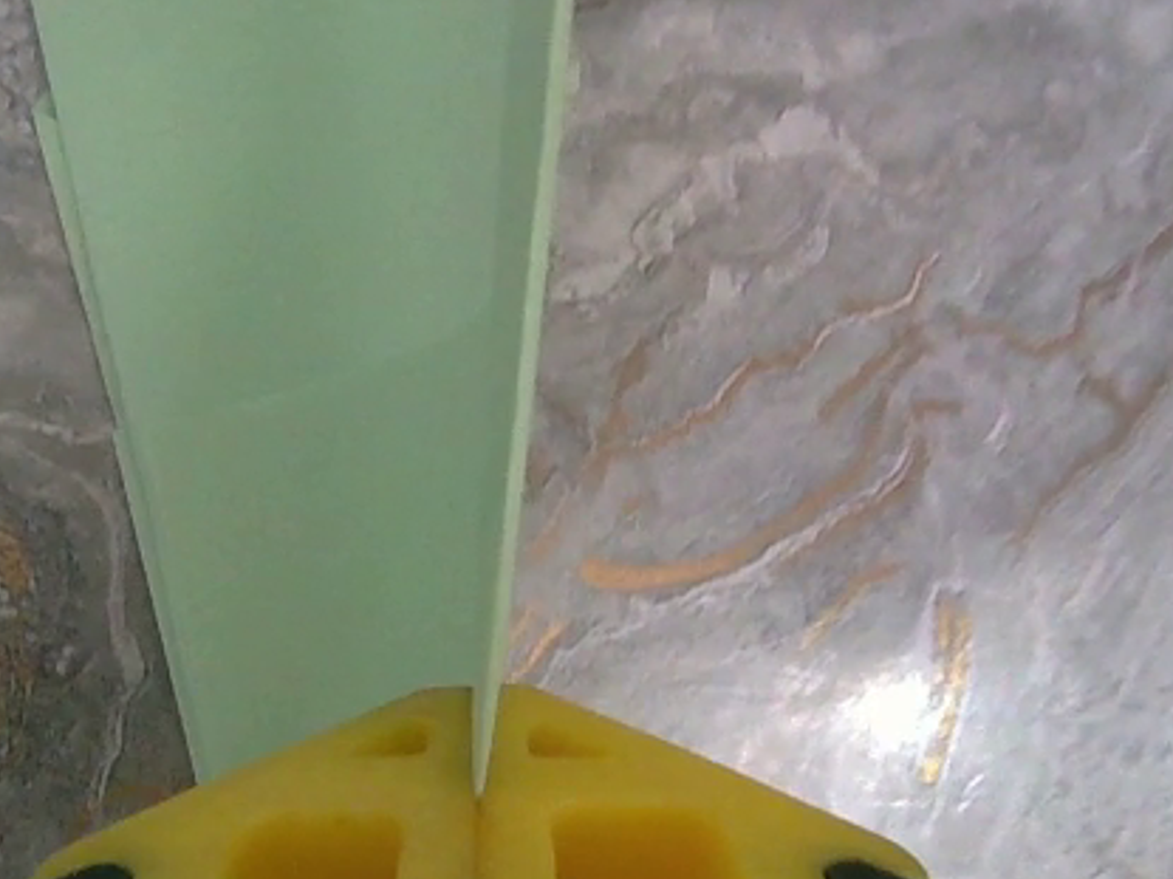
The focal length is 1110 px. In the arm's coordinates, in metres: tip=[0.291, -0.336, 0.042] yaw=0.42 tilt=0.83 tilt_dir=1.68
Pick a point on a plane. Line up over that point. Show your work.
Plane: at (301, 165)
Spot straight below the gripper: (398, 745)
Offset right in the picture ≈ -0.013 m
Offset up in the picture ≈ 0.063 m
Picture right, in the arm's axes = (cos(yaw), sin(yaw)) = (cos(0.42), sin(0.42)) = (0.913, 0.408)
Picture up, in the arm's axes = (-sin(yaw), cos(yaw)) = (-0.408, 0.913)
Move = offset right · picture right + offset up · picture up = -0.013 · (0.913, 0.408) + 0.063 · (-0.408, 0.913) = (-0.038, 0.052) m
Target = tip + move = (0.291, -0.336) + (-0.038, 0.052) = (0.253, -0.284) m
Distance to move = √((-0.038)² + 0.052²) = 0.064 m
Lined up to begin with (within 0.02 m)? 0.064 ≥ 0.02, so no
